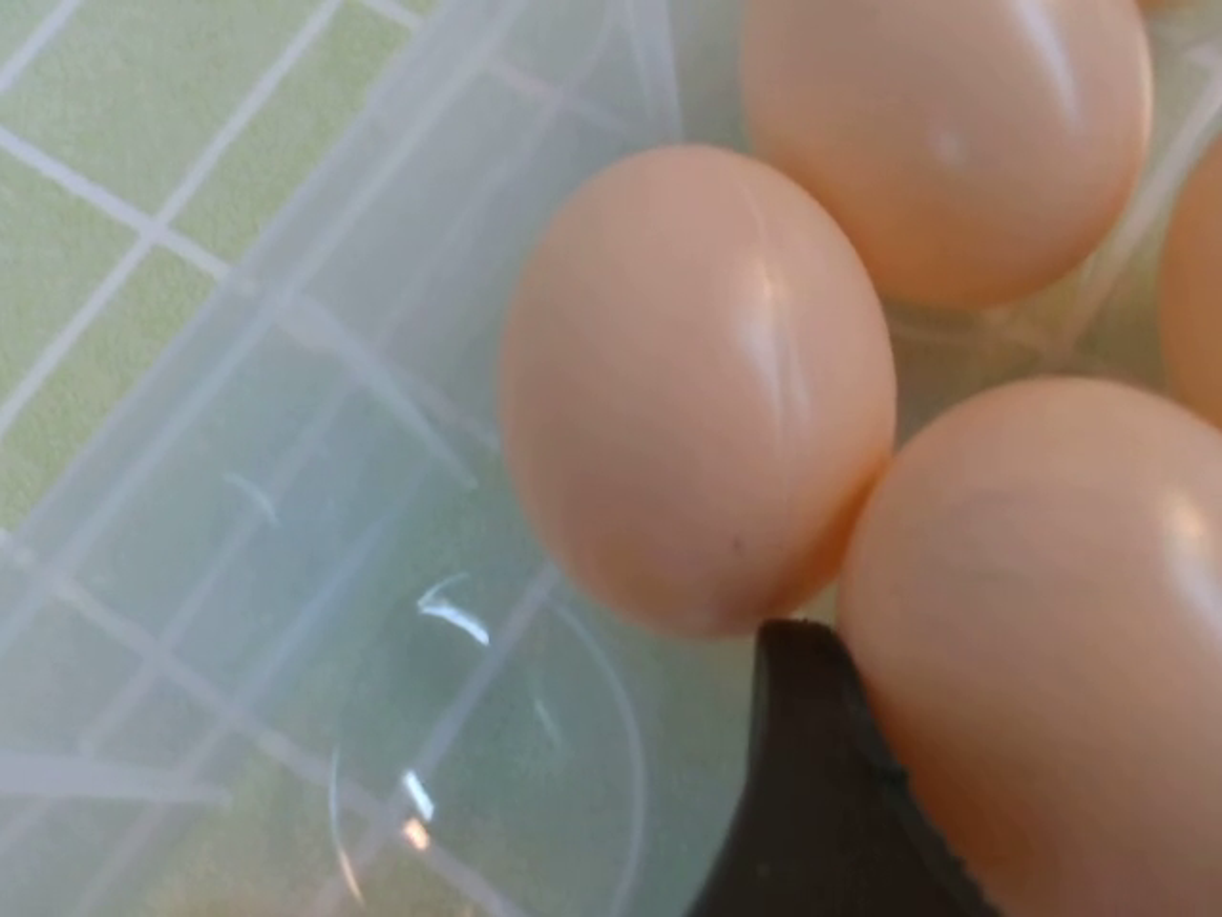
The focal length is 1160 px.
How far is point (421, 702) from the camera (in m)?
0.151
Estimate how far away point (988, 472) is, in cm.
10.0
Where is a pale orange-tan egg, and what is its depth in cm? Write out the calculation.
Location: (697, 383)
Endpoints: (598, 597), (791, 183)
Size in pixels = sqrt((791 - 598)**2 + (597 - 183)**2) = 457 px
Physical size ~ 4.6 cm
Distance = focal length * physical size / size in pixels = 1160 * 4.6 / 457 = 11.7 cm
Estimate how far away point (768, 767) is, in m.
0.085
